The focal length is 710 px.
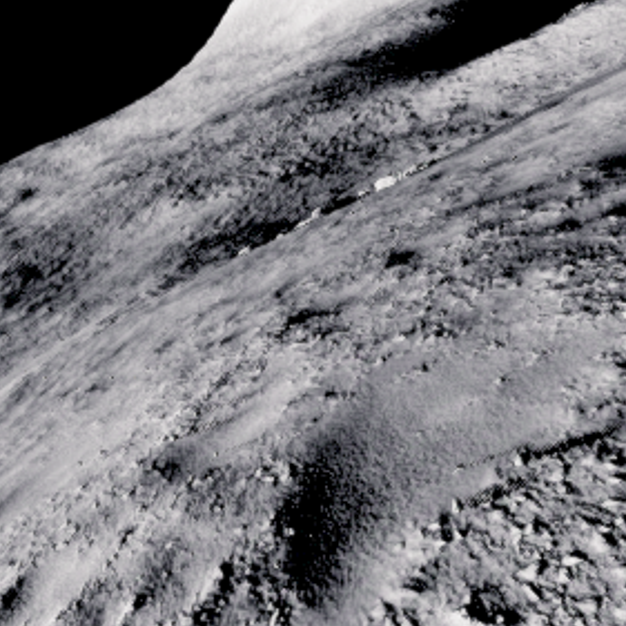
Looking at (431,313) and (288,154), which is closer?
(431,313)

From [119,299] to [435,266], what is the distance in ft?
117

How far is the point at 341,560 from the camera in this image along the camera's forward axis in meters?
2.37

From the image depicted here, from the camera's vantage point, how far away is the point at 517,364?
10.1 ft

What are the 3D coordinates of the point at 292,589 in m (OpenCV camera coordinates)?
(-0.08, 0.86, 2.36)

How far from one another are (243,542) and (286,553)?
29 centimetres

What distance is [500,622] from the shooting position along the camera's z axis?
1.81m

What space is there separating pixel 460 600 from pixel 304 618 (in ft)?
1.64

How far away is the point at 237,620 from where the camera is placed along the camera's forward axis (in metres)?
2.37

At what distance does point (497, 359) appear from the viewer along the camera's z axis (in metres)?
3.21

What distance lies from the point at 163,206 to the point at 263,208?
2579cm

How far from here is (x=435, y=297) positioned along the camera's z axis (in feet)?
15.1

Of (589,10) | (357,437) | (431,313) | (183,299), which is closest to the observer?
(357,437)

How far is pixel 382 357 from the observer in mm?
4009

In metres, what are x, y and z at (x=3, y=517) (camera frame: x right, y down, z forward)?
(-2.42, 1.57, 5.54)

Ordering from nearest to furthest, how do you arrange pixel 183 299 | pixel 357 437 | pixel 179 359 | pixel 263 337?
pixel 357 437 < pixel 263 337 < pixel 179 359 < pixel 183 299

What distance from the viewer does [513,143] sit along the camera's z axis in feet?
33.5

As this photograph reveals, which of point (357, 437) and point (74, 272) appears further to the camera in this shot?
point (74, 272)

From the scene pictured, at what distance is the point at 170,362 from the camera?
8091 mm

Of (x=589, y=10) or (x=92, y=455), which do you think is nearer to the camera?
(x=92, y=455)

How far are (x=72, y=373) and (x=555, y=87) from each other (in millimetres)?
35523

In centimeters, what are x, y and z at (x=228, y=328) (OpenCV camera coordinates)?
(-98, 15, 802)

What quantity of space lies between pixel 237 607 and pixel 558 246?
2890 mm
